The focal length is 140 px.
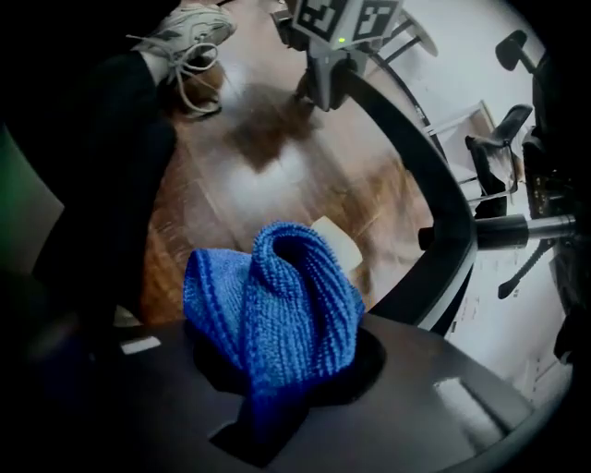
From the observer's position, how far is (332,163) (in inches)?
8.47

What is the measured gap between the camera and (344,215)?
0.703 feet

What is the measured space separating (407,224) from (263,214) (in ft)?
1.293

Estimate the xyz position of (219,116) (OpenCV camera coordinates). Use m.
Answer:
(-0.100, -0.154, 0.140)

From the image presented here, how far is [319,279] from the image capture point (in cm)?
7.3

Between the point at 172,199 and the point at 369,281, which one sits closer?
the point at 172,199

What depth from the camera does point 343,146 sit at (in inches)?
9.27

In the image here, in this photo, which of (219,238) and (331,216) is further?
(331,216)

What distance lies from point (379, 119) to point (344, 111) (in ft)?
0.581

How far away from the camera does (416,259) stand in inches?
13.53

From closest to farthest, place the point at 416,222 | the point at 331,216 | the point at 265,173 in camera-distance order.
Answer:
1. the point at 265,173
2. the point at 331,216
3. the point at 416,222

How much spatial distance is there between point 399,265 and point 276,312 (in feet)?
1.141

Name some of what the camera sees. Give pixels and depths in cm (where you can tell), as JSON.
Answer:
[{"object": "cloth", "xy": [276, 297], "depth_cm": 7.0}, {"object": "curved leg", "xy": [435, 185]}]

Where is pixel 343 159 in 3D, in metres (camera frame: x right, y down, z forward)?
(0.089, -0.132, 0.229)

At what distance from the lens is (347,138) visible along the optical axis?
24.5 centimetres

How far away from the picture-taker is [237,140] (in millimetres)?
150

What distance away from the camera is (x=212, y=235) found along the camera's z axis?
132mm

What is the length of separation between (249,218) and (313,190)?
0.097 meters
